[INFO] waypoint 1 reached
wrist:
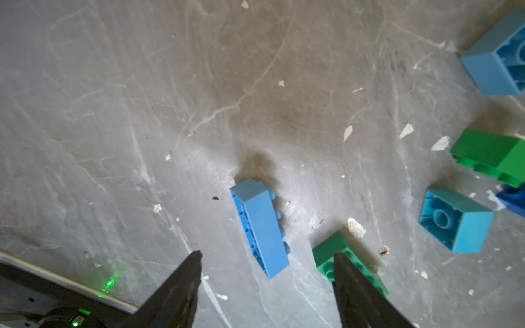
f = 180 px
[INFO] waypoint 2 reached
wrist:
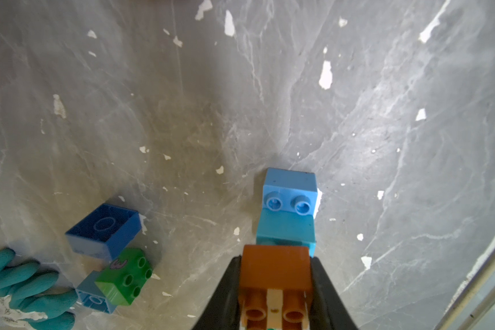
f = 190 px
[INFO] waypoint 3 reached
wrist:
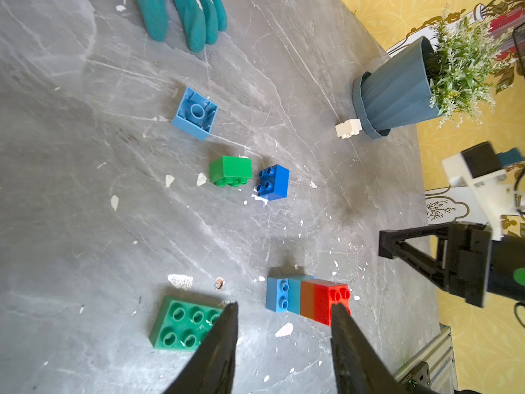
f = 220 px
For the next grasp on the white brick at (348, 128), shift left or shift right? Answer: Right.
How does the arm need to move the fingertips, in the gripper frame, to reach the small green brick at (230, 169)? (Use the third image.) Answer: 4.7 cm to the left, 1.1 cm up and 13.2 cm forward.
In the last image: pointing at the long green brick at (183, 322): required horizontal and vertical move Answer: 7.8 cm to the left and 7.7 cm down.
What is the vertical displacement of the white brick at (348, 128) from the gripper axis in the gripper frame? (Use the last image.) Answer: 0.7 cm up.
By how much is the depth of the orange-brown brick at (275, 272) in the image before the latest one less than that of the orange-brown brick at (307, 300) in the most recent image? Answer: 14.4 cm.
